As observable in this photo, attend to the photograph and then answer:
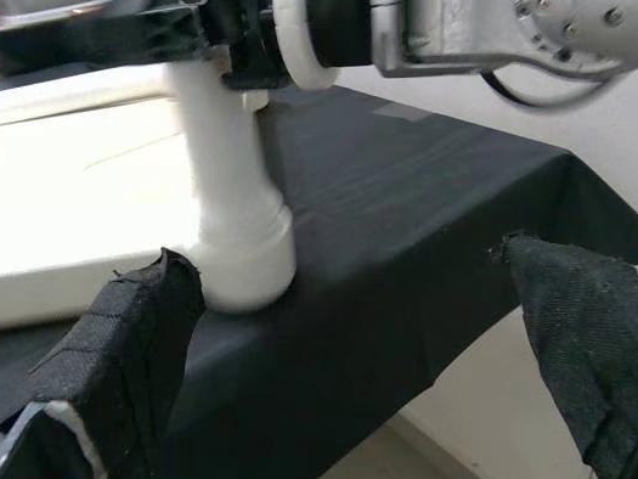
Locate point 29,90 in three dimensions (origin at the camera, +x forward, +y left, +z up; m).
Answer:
(0.517, 0.312, 0.160)

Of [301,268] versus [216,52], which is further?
[301,268]

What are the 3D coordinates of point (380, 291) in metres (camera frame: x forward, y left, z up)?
(0.301, -0.038, -0.032)

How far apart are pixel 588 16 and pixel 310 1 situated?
0.325 feet

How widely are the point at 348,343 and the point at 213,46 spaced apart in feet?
0.602

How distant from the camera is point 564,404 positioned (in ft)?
0.278

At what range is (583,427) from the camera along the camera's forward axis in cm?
7.9

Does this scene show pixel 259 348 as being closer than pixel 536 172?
Yes

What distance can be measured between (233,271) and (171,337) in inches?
6.96

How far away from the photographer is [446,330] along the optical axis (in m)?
0.352

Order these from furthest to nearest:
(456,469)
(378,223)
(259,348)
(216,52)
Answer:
1. (456,469)
2. (378,223)
3. (259,348)
4. (216,52)

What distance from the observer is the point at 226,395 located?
25.6cm

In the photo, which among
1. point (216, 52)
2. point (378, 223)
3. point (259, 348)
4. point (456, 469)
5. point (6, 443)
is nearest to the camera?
point (6, 443)

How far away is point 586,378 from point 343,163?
0.363 meters

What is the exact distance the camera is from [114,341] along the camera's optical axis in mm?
71

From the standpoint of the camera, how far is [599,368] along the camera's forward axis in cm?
7.6

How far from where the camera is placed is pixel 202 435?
25.4cm

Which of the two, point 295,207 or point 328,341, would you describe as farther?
point 295,207

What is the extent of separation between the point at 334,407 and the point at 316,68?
0.667 feet

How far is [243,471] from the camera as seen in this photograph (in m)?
0.276

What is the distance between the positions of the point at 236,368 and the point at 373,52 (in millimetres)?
169

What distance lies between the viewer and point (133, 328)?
0.246 feet

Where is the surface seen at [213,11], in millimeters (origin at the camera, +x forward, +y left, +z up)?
(183, 40, 87)
